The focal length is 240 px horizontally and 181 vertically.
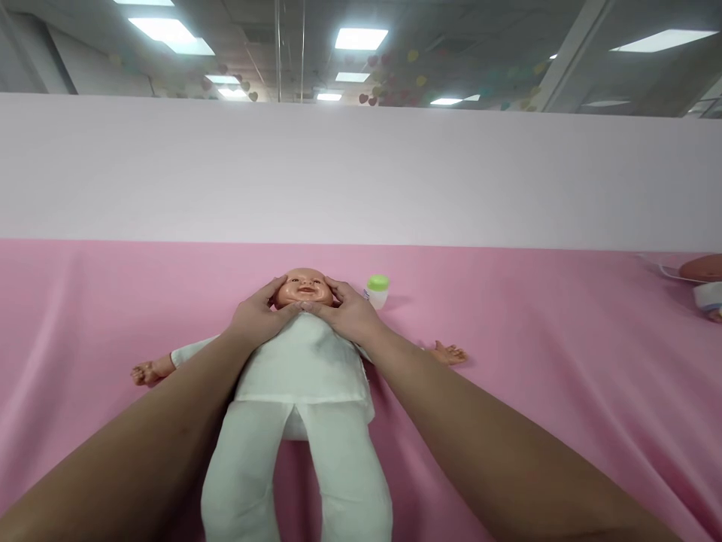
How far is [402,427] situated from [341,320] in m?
0.181

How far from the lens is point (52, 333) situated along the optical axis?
315mm

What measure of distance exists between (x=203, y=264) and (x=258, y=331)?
0.490 m

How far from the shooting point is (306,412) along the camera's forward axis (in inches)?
9.54

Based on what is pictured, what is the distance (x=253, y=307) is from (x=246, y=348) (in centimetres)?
7.1

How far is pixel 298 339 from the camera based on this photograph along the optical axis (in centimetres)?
32.3

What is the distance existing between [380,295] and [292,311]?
192 millimetres

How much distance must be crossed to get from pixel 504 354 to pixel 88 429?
0.589m

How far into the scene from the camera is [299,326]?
34.5 centimetres

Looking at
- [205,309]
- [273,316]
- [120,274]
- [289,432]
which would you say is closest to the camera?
[289,432]

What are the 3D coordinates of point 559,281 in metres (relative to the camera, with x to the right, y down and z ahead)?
(0.510, 0.037, 0.783)

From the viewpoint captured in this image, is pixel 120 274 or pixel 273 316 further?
pixel 120 274

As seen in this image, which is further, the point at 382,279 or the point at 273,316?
the point at 382,279

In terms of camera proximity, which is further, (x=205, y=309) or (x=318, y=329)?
(x=205, y=309)

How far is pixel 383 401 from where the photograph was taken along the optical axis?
13.22 inches

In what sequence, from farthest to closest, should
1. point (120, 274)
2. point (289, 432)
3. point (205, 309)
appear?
point (120, 274) > point (205, 309) > point (289, 432)

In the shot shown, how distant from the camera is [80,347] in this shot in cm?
30.5

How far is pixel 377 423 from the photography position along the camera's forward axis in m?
0.310

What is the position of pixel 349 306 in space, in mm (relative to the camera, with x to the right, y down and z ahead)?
(-20, 72, 366)

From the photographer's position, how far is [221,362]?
0.828 ft

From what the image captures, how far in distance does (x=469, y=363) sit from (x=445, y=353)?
0.190 ft

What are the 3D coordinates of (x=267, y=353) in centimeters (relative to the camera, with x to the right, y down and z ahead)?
(-12.6, 14.9, 30.4)

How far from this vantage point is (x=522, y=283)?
744mm
